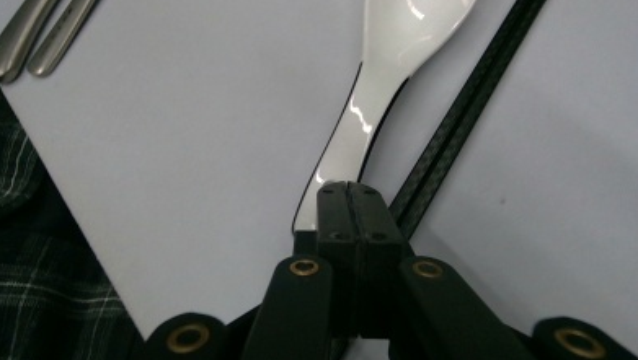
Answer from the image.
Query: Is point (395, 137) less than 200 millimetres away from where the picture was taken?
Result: Yes.
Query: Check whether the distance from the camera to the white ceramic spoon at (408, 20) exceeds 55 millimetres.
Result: Yes.
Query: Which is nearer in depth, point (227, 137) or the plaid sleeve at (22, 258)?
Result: point (227, 137)
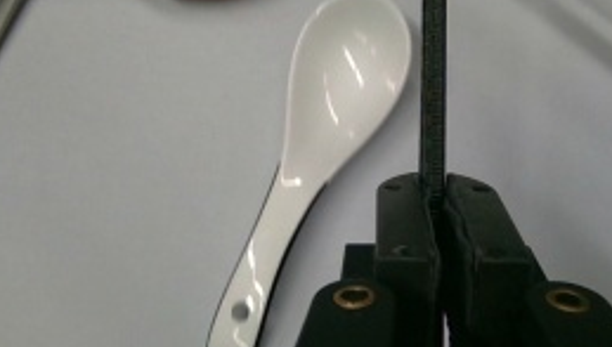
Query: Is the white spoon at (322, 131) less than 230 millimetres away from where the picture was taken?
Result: Yes.
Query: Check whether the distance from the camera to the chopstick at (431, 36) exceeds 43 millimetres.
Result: Yes.
